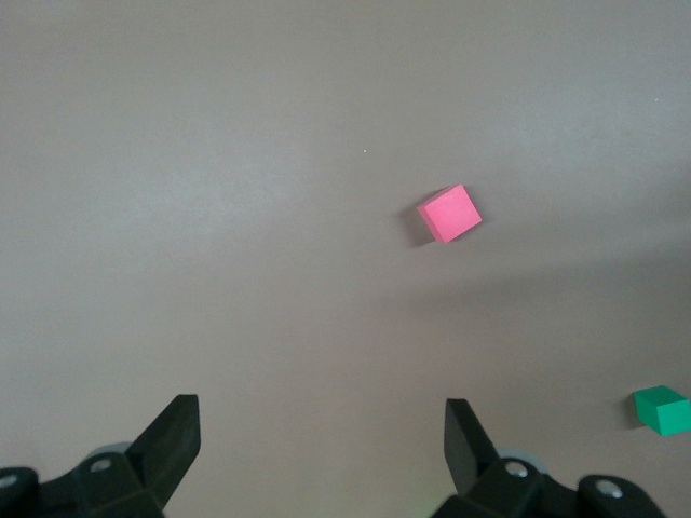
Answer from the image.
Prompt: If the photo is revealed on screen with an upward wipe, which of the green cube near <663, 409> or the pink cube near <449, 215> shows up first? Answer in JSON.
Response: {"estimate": "the green cube"}

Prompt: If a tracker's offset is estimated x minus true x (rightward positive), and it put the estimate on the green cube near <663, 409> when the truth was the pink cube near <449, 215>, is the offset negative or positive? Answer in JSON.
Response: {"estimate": "positive"}

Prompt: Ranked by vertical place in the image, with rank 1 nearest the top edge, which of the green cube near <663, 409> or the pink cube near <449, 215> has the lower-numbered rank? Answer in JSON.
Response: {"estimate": "the pink cube"}

